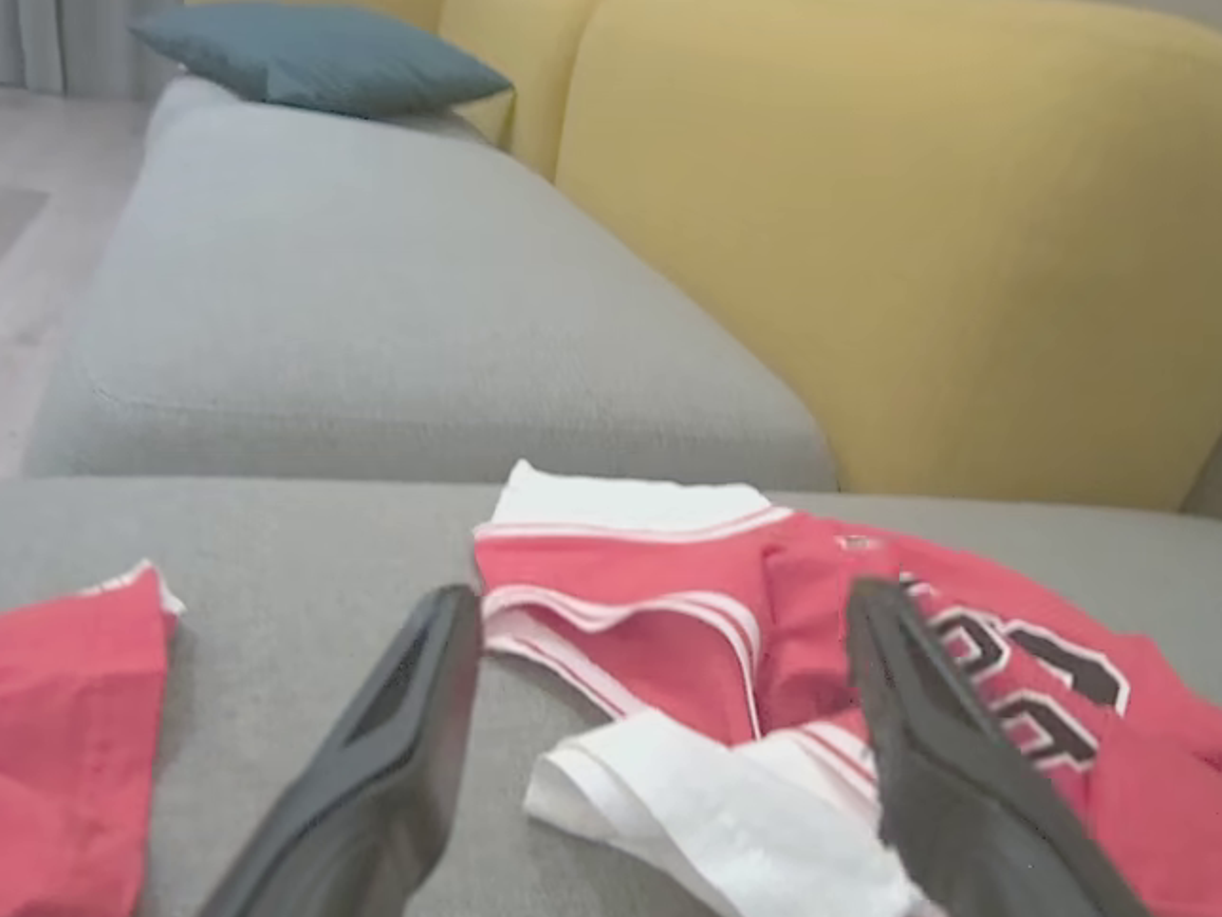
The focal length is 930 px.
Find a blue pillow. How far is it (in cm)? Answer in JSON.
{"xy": [340, 59], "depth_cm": 149.3}
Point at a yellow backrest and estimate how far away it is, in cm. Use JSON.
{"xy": [972, 188], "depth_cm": 67.4}
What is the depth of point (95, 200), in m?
2.02
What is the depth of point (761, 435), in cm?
72.3
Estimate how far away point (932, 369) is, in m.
0.72
